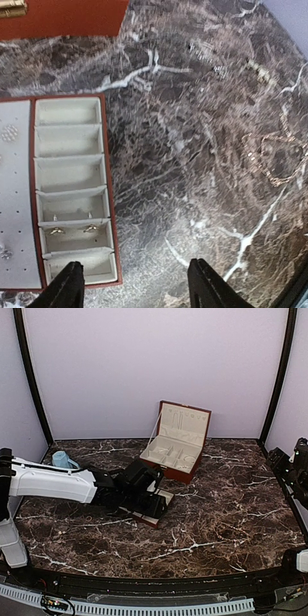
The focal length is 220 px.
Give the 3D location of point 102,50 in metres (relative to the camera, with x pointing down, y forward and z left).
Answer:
(-0.111, 0.213, 0.053)

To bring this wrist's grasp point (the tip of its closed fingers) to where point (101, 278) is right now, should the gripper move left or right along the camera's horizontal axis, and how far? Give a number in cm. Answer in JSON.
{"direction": "left", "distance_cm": 3.1}

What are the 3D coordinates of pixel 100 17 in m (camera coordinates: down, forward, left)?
(-0.138, 0.189, 0.051)

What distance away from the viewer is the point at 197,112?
0.235 metres

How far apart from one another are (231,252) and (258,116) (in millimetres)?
174

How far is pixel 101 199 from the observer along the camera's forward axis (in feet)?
0.560

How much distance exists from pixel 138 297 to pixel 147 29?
0.954 feet

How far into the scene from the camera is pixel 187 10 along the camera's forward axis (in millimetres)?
279

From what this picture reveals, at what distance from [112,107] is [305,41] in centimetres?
50.3

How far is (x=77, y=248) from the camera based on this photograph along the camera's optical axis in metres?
0.156

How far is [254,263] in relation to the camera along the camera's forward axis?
21.8 cm

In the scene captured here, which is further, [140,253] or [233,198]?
[233,198]

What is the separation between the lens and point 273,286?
0.727 feet

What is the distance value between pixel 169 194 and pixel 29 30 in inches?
8.66

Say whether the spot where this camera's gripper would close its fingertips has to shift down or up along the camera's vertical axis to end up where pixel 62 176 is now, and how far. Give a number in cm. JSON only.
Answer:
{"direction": "up", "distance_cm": 3.7}

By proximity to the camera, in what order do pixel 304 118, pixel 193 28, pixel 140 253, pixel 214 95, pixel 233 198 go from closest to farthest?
pixel 140 253 → pixel 233 198 → pixel 214 95 → pixel 193 28 → pixel 304 118

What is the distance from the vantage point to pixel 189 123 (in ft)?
0.745

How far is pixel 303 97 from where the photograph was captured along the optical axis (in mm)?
335

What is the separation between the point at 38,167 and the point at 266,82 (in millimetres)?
323

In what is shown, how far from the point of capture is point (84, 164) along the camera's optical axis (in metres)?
0.170

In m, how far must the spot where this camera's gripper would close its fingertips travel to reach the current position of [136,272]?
0.097

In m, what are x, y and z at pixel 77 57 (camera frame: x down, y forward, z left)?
(-0.100, 0.202, 0.076)

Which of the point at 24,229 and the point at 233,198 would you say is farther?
the point at 233,198

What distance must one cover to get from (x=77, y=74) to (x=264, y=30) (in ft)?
1.199

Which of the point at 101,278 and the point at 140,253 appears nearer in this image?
the point at 101,278

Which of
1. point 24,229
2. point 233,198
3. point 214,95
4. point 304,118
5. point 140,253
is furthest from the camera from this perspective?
point 304,118

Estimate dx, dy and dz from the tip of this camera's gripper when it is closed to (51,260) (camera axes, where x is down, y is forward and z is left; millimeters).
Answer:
(26, 46, 68)
